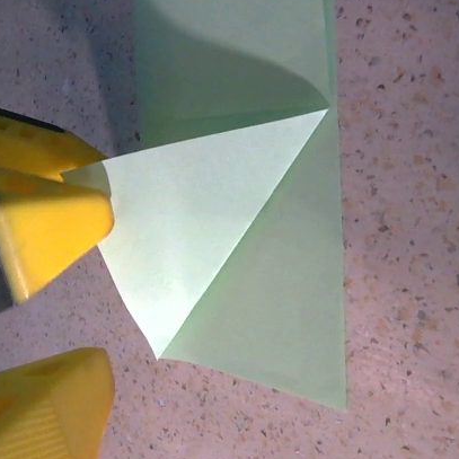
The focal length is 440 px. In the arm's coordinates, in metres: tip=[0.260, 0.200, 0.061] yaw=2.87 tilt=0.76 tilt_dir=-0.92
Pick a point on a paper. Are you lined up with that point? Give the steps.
Paper: at (238, 213)
Spot straight below the gripper: (395, 314)
Offset right in the picture ≈ -0.060 m
Offset up in the picture ≈ 0.030 m
Picture right, in the arm's axes = (cos(yaw), sin(yaw)) = (cos(2.87), sin(2.87)) = (-0.963, 0.268)
Picture up, in the arm's axes = (-sin(yaw), cos(yaw)) = (-0.268, -0.963)
Move = offset right × picture right + offset up × picture up = -0.060 × (-0.963, 0.268) + 0.030 × (-0.268, -0.963) = (0.050, -0.045) m
New position = tip + move = (0.260, 0.200) + (0.050, -0.045) = (0.310, 0.155) m
Length of the move = √(0.050² + (-0.045)²) = 0.067 m
Lined up (within 0.02 m)? 0.067 ≥ 0.02, so no
